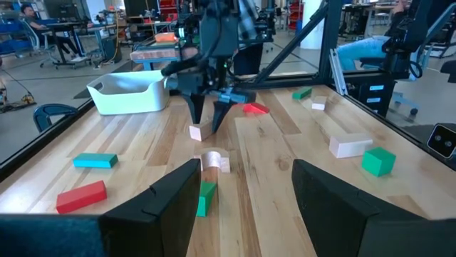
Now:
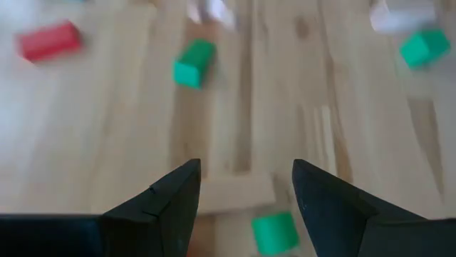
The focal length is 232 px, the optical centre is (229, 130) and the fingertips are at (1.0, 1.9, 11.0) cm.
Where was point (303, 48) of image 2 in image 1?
[285, 177]
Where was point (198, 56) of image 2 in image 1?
[205, 189]
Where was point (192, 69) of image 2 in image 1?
[201, 198]
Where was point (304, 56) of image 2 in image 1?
[289, 182]
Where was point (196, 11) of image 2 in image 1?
[200, 164]
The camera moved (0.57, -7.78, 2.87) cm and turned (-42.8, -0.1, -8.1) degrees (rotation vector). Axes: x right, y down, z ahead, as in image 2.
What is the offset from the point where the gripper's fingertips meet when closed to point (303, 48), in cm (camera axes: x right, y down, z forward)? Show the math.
Same point in image 1: (285, 177)
Lens distortion: small
Corrected for the turn = (285, 177) rotated by (42.8, 0.1, 8.1) degrees = (299, -1)
Parallax in y = -1 - 48 = -49 px
Pixels from centre = -1 - 130 = -131 px
Depth = (focal length * move down - pixels from centre * move ahead) / parallax = (232 * (-7.78) - (-131) * 2.87) / (-49) = (-1804.96 - (-375.97)) / (-49) = -1428.99 / (-49) = 29.2 cm
Right of the camera: about 9.4 cm
Down from the camera: about -10.5 cm
From the fingertips = (right, down, depth) - fingertips = (9.4, -10.5, 29.2) - (1.0, 1.9, 11.0) = (8.4, -12.4, 18.2) cm
Between the fingers? no
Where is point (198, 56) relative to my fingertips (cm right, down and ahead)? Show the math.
Same point in image 1: (205, 189)
Lens distortion: small
Corrected for the turn = (205, 189) rotated by (42.8, 0.1, 8.1) degrees = (208, 0)
Parallax in y = 0 - 56 = -56 px
Pixels from centre = 0 - 130 = -130 px
Depth = (focal length * move down - pixels from centre * move ahead) / parallax = (232 * (-7.78) - (-130) * 2.87) / (-56) = (-1804.96 - (-373.1)) / (-56) = -1431.86 / (-56) = 25.6 cm
Right of the camera = (x - centre x) * depth / focal length = (198 - 229) * 25.6 / 232 = -3.4 cm
Down from the camera = (y - centre y) * depth / focal length = (56 - 130) * 25.6 / 232 = -8.2 cm
From the fingertips = (right, down, depth) - fingertips = (-3.4, -8.2, 25.6) - (1.0, 1.9, 11.0) = (-4.4, -10.1, 14.6) cm
Between the fingers? no
